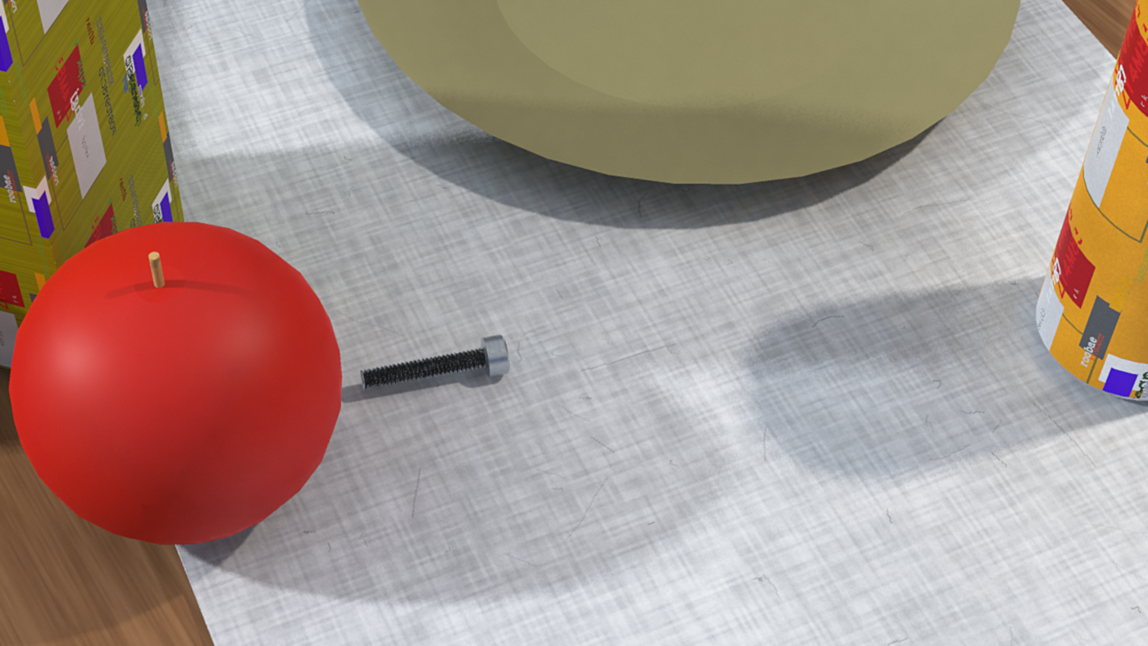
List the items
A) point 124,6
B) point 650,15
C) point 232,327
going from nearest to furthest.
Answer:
point 232,327, point 124,6, point 650,15

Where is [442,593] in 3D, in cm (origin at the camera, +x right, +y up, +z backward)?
(-3.4, -7.0, -51.0)

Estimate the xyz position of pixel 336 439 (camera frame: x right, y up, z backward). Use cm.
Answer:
(-6.5, -3.2, -54.1)

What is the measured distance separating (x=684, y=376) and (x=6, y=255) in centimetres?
18.8

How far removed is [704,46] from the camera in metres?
0.643

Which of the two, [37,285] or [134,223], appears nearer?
[37,285]

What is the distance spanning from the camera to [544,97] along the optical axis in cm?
61.6

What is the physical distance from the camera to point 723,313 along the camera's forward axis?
575mm

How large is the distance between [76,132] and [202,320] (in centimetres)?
6.9

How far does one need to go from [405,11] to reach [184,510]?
21.8 centimetres

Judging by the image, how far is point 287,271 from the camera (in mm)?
496

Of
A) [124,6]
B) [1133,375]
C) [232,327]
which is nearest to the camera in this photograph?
[232,327]

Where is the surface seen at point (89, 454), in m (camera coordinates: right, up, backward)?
(-0.115, -0.031, -0.468)

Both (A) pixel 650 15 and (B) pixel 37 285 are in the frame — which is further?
(A) pixel 650 15

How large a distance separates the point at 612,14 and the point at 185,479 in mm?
252

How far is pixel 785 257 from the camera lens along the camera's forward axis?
590mm

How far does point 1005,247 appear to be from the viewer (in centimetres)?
59.5

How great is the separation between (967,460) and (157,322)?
22.5 cm

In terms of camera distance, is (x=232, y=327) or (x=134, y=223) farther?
(x=134, y=223)

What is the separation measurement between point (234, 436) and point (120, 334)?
0.119ft

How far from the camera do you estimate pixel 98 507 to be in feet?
1.570

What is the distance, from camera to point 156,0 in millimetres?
654

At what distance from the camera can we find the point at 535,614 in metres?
0.507
